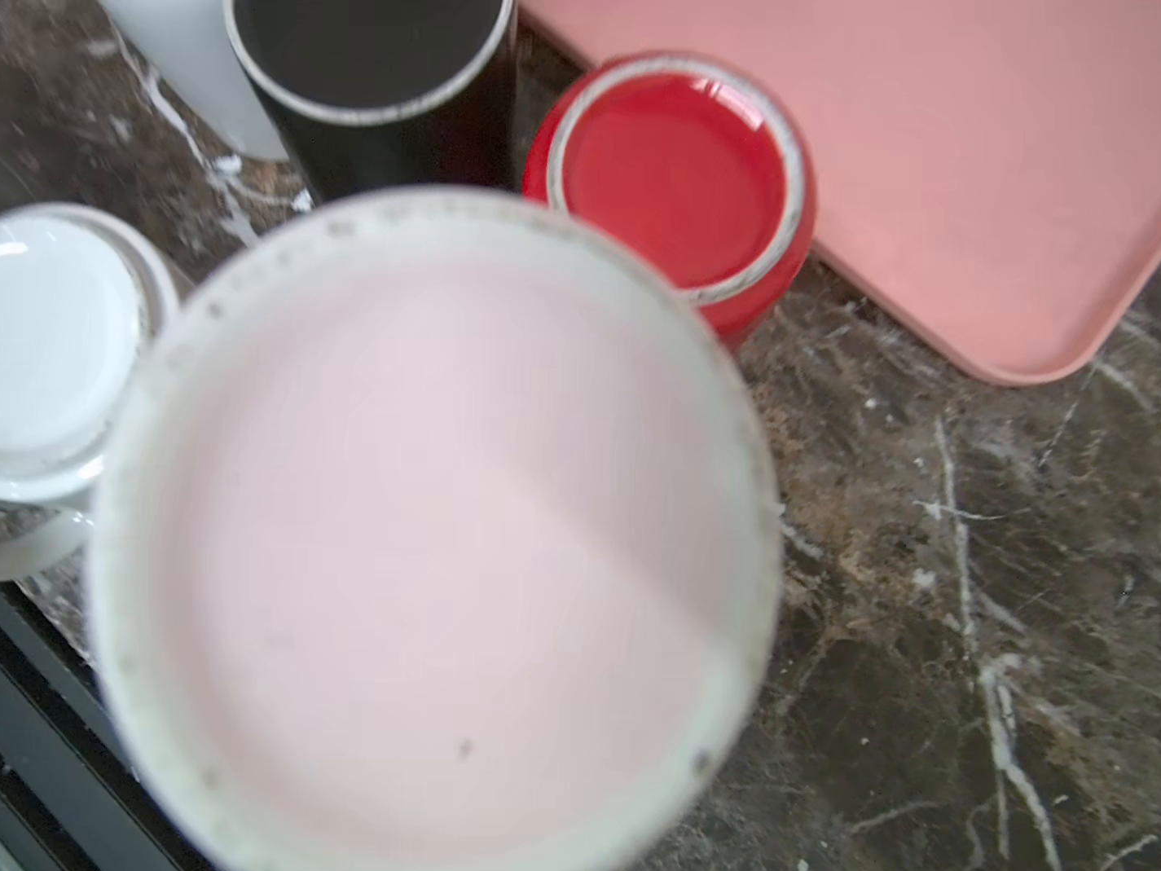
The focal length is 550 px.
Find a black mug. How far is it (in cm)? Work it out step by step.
Pixel: (383, 83)
Edge pixels: (261, 101), (512, 101)
Apparent size = 512 - 261 = 251 px
True size: about 7.0 cm
Depth = focal length * true size / apparent size = 550 * 7.0 / 251 = 15.3 cm
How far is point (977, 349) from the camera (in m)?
0.23
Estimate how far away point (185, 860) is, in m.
0.21
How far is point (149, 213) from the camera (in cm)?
24.4
